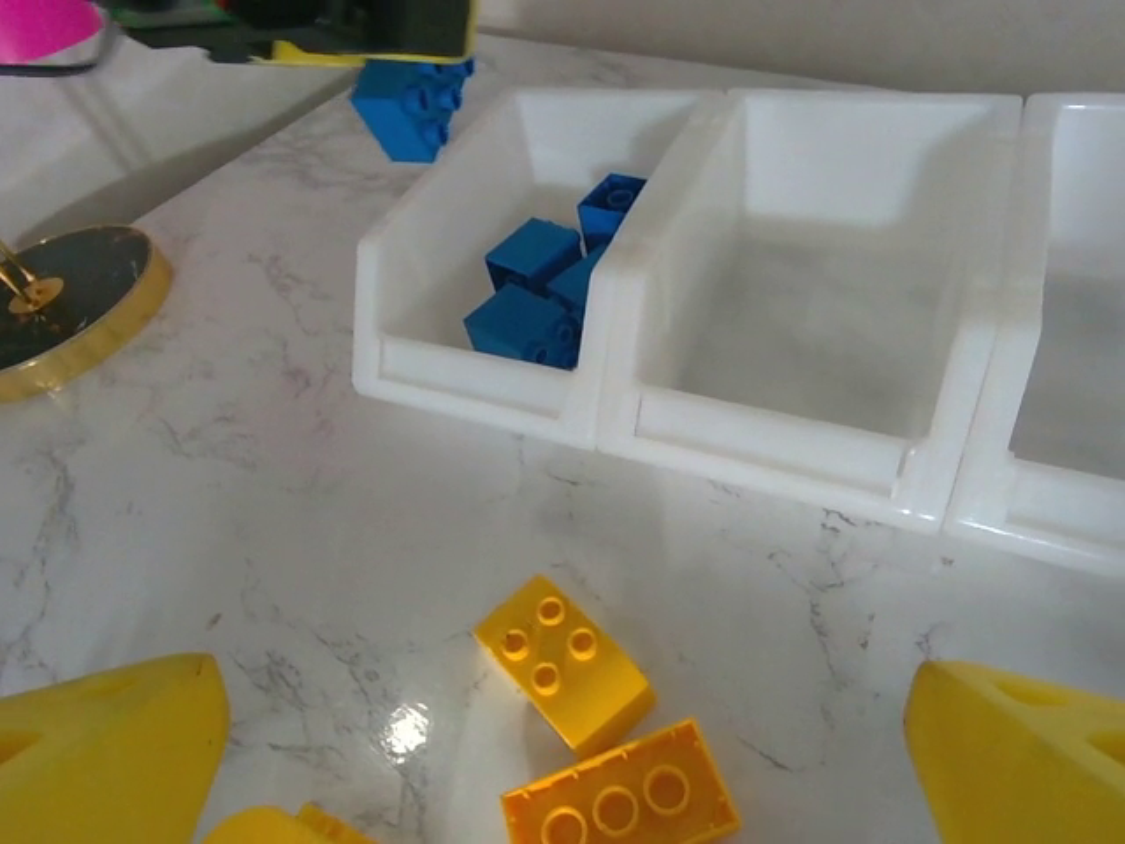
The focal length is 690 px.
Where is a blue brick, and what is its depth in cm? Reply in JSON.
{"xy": [607, 203], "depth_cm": 35.7}
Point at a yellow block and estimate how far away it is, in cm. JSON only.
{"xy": [575, 676], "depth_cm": 22.0}
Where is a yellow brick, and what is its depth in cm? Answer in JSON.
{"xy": [654, 790], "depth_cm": 20.3}
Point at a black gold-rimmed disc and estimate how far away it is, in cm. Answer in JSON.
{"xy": [115, 276], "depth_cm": 43.9}
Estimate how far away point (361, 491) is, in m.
0.312
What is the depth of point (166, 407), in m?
0.377
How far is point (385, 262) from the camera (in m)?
0.302
